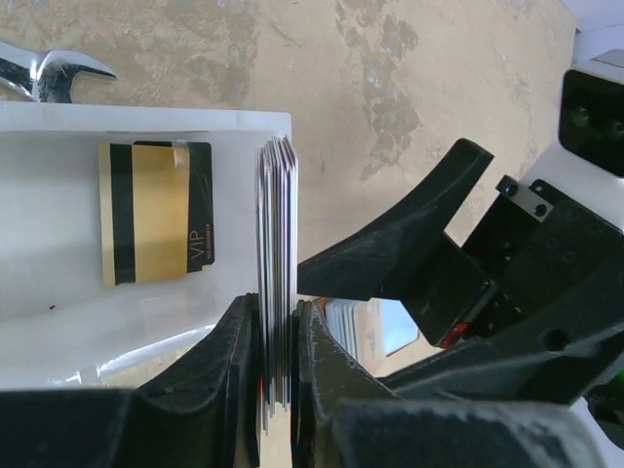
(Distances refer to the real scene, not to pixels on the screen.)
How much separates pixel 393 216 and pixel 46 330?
0.669 feet

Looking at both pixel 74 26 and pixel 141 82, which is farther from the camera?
pixel 141 82

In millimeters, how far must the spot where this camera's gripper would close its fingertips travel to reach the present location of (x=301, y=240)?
222

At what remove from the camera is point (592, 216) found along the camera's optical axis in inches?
6.80

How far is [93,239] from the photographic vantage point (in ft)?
0.809

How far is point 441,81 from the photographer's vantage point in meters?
0.491

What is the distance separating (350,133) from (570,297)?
0.898 feet

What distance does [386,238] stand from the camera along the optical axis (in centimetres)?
20.9

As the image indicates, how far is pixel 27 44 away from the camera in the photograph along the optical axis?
0.216 meters

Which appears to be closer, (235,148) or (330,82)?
(235,148)

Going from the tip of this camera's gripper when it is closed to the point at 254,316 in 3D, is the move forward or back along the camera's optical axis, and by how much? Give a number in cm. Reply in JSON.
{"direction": "back", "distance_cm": 2.7}

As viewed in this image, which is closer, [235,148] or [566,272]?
[566,272]

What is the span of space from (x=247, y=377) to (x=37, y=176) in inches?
8.19

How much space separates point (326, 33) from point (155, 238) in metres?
0.227

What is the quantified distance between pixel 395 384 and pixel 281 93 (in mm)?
252

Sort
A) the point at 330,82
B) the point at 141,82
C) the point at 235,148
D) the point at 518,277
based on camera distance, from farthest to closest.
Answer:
the point at 330,82, the point at 235,148, the point at 141,82, the point at 518,277

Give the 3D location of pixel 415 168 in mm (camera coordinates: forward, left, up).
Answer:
(475, -117, 74)

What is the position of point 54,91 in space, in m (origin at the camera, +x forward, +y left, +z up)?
(0.223, 0.140, 0.078)

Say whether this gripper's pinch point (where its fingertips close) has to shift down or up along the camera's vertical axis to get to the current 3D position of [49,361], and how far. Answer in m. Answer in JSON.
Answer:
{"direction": "down", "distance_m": 0.042}

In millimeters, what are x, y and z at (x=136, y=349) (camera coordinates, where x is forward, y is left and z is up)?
(244, 104, -68)

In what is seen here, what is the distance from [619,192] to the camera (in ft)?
0.578

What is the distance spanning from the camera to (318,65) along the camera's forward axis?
1.171 ft

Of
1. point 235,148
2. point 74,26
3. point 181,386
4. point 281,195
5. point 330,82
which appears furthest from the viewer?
point 330,82

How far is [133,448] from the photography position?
0.031 meters

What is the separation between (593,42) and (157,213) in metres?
0.915

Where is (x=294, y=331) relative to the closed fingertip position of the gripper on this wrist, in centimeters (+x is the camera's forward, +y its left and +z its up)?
(-3.6, -0.6, -0.1)

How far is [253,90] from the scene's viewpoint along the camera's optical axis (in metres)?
0.315
